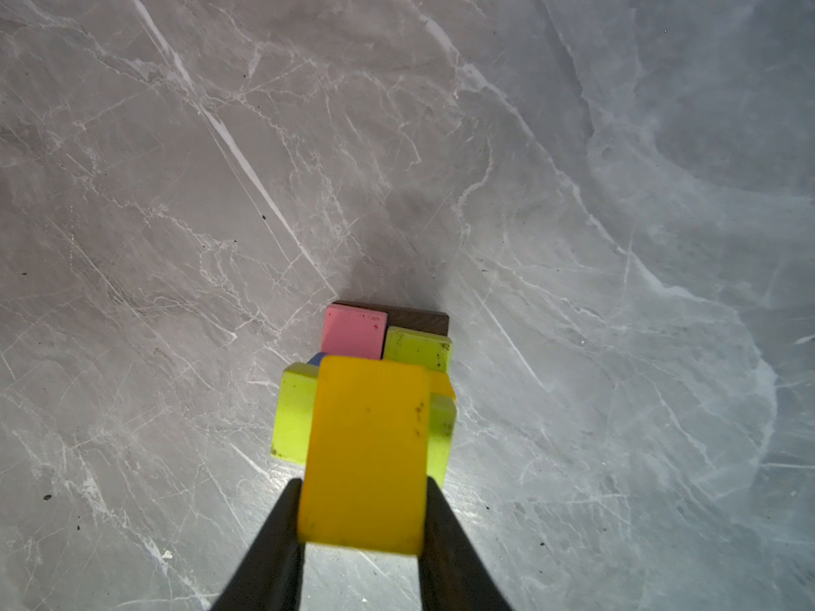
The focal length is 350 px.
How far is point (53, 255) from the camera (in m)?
0.231
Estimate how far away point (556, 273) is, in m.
0.189
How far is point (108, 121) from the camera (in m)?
0.219
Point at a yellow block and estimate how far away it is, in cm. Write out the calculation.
Position in the image: (363, 496)
Edges: (309, 447), (426, 461)
Size in pixels = √((426 − 309)² + (461 − 447)²) = 118 px
Physical size ≈ 2.7 cm
Distance from the camera = focal length × physical size / size in pixels = 350 × 2.7 / 118 = 8.0 cm
